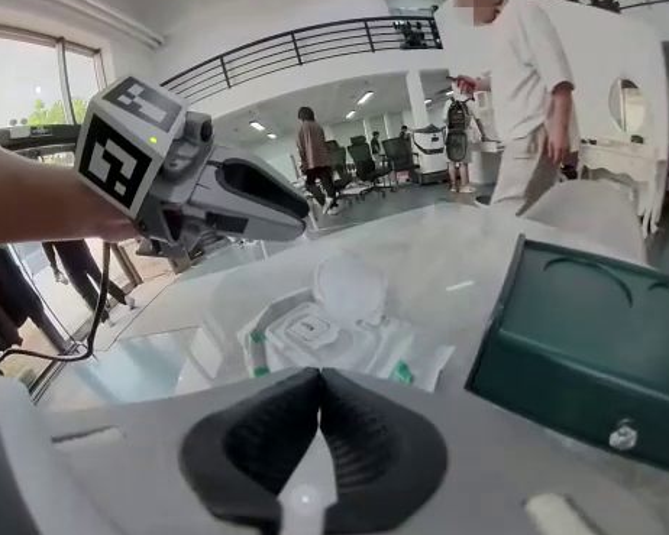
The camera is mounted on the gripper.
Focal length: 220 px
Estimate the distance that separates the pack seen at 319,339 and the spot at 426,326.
0.12 metres
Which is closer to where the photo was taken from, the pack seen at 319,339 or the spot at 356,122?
the pack seen at 319,339
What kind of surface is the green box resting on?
a glass tabletop
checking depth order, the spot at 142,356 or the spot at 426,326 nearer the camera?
the spot at 426,326
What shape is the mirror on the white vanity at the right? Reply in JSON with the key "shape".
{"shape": "oval"}
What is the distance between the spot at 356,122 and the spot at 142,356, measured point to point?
6.87 metres
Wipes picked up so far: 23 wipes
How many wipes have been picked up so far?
So far, 23 wipes have been picked up.
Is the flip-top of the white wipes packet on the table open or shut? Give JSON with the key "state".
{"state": "open"}
